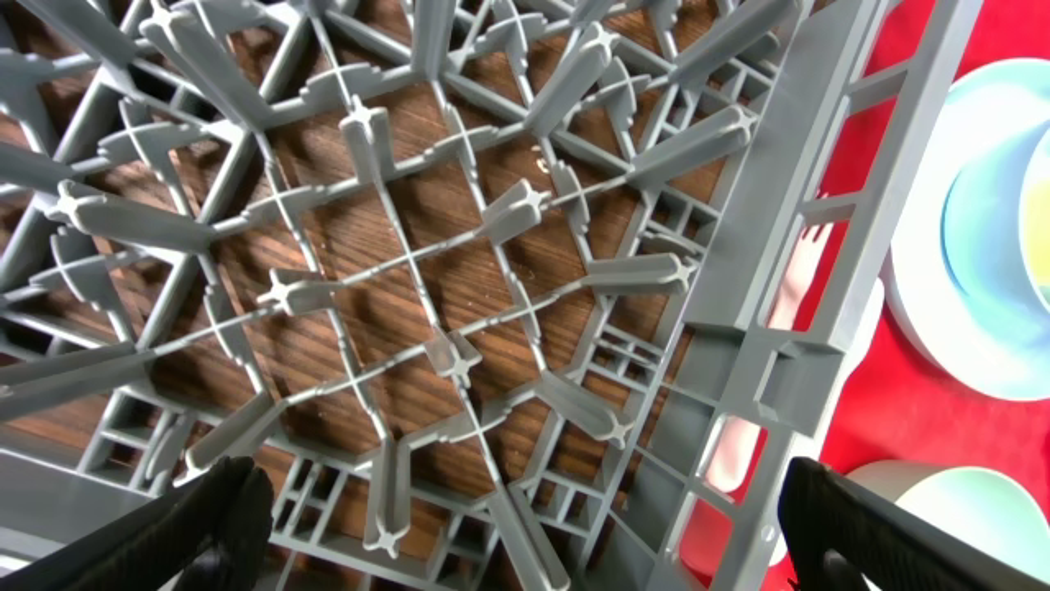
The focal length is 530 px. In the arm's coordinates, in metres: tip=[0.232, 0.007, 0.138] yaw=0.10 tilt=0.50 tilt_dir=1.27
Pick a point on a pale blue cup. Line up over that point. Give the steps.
Pale blue cup: pixel (1008, 306)
Where the gripper would land: (457, 377)
Error right in the image ≈ 0.279 m
Error up in the image ≈ 0.032 m
Image right, in the arm's axes = (cos(yaw), sin(yaw)) = (cos(0.10), sin(0.10)) = (0.995, 0.100)
Image up, in the arm's axes = (-sin(yaw), cos(yaw)) = (-0.100, 0.995)
Move = error right · image right + error up · image up = 0.279 · (0.995, 0.100) + 0.032 · (-0.100, 0.995) = (0.274, 0.060) m
New position = tip + move = (0.232, 0.007) + (0.274, 0.060) = (0.506, 0.067) m
Distance to move = √(0.274² + 0.060²) = 0.280 m
Lined up to begin with (within 0.02 m)? 0.280 ≥ 0.02, so no
